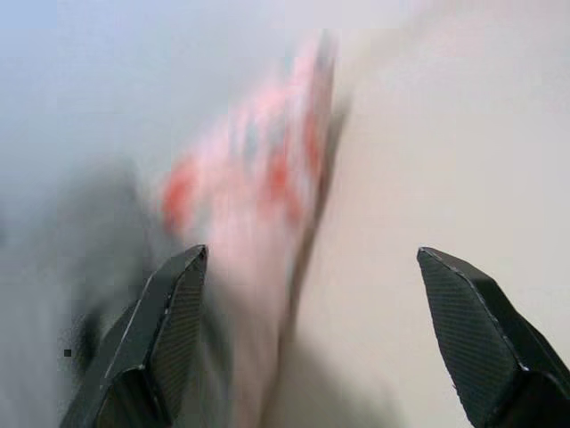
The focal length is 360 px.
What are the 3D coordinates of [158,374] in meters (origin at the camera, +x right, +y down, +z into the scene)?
(-0.024, 0.031, 0.070)

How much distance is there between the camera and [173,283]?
0.271 ft

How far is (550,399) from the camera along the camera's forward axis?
2.57 inches

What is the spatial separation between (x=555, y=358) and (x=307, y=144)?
0.439m

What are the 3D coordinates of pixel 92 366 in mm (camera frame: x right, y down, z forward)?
(-35, 28, 66)

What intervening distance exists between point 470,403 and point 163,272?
0.077 metres

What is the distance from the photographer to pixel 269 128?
0.479 meters

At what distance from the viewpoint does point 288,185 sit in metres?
0.428

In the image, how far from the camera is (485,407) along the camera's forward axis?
7.6 centimetres

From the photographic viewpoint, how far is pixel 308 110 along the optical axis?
521 mm

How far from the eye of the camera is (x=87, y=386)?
0.063m

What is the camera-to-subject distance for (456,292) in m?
0.090

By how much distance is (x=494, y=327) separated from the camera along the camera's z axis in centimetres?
7.4

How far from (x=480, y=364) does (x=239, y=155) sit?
39.8 centimetres

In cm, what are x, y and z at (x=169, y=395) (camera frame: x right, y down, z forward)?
(-2.4, 3.7, 7.4)
